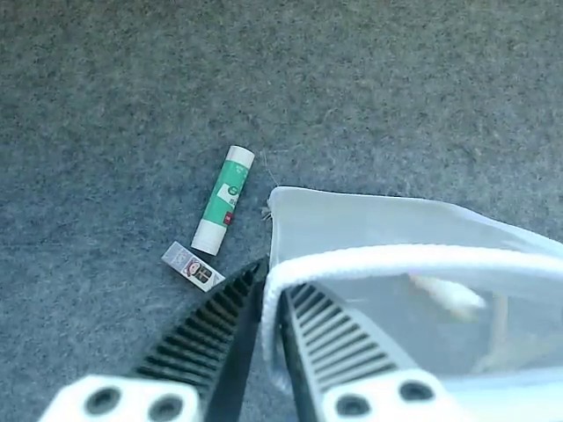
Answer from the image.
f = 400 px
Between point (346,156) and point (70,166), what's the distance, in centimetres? 20.5 centimetres
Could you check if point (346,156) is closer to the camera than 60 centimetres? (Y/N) Y
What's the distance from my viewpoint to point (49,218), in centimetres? 28.8 centimetres
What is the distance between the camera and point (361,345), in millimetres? 92 millimetres
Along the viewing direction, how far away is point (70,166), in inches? 11.6 inches
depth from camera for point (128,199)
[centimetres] 29.2 centimetres
